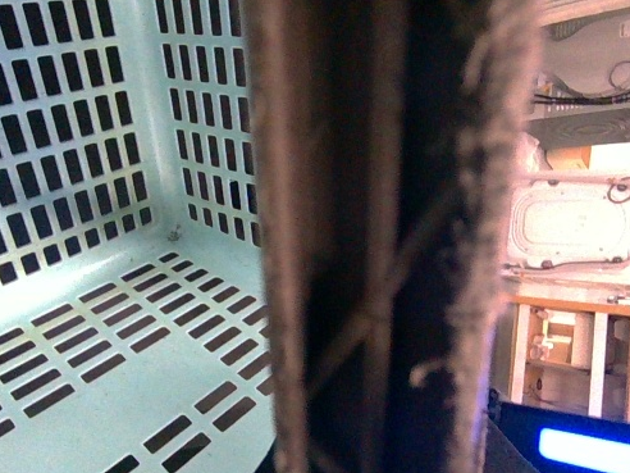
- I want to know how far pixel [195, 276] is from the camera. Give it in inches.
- 13.5 in
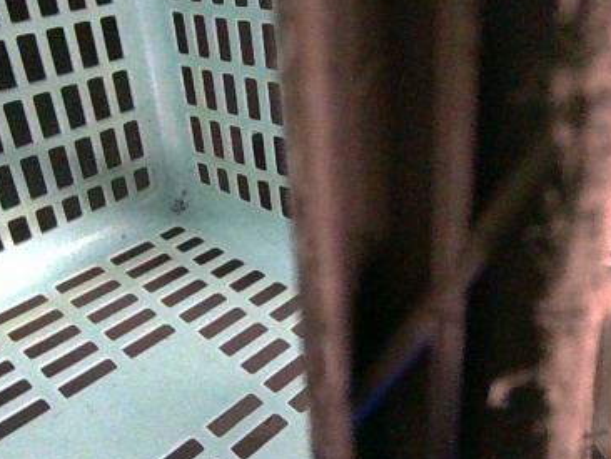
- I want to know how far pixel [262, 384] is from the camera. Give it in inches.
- 11.1 in
